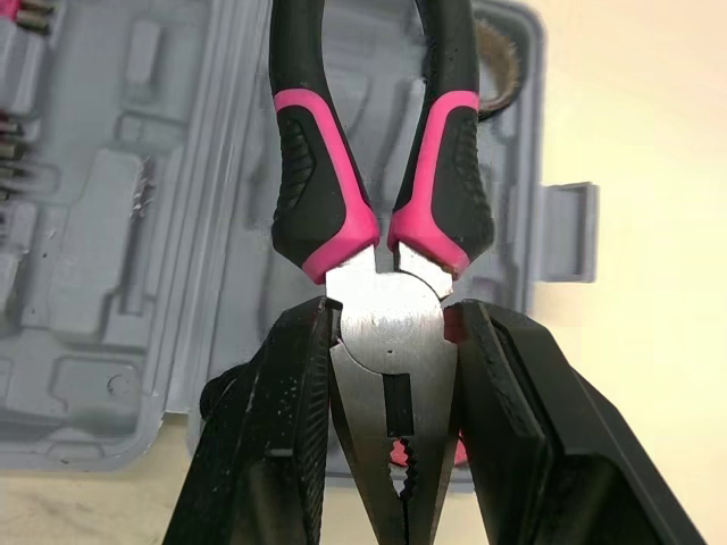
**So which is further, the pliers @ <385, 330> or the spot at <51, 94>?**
spot at <51, 94>

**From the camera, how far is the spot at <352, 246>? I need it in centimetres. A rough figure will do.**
8

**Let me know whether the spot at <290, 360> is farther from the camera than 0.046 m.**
Yes.

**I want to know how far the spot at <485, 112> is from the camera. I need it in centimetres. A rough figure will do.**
19

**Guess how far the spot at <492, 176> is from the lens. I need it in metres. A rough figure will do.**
0.19

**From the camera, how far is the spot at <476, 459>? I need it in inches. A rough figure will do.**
3

